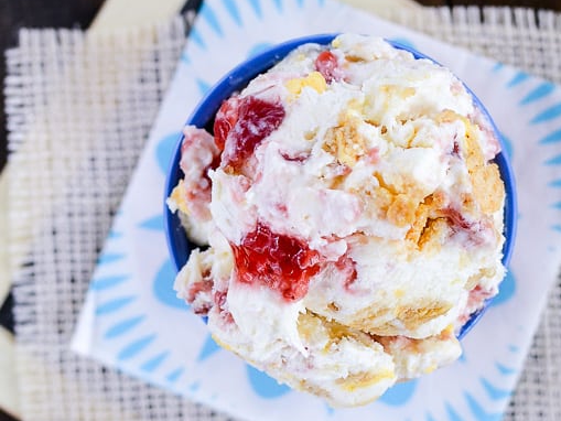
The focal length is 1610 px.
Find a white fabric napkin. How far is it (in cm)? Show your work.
Pixel: (416, 410)
Endpoints: (111, 234), (557, 269)
Span in the image = √((557 - 111)² + (269 - 234)²) = 447 px
Physical span ≈ 13.5 cm
Depth = focal length · physical span / span in the image = 1610 · 13.5 / 447 = 48.6 cm
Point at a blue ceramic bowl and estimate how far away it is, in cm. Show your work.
Pixel: (244, 81)
Endpoints: (187, 123), (515, 190)
Span in the image = √((515 - 187)² + (190 - 123)²) = 335 px
Physical span ≈ 9.2 cm
Depth = focal length · physical span / span in the image = 1610 · 9.2 / 335 = 44.2 cm
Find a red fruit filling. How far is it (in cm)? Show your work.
Pixel: (276, 261)
Endpoints: (233, 245), (313, 276)
Span in the image = √((313 - 233)² + (276 - 245)²) = 86 px
Physical span ≈ 2.1 cm
Depth = focal length · physical span / span in the image = 1610 · 2.1 / 86 = 39.3 cm
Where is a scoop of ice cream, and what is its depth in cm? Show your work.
Pixel: (344, 219)
Endpoints: (308, 388), (380, 41)
Span in the image = √((380 - 308)² + (388 - 41)²) = 354 px
Physical span ≈ 8.8 cm
Depth = focal length · physical span / span in the image = 1610 · 8.8 / 354 = 40.0 cm
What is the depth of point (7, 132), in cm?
50.1
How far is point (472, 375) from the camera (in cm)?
48.4
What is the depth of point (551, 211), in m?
0.488
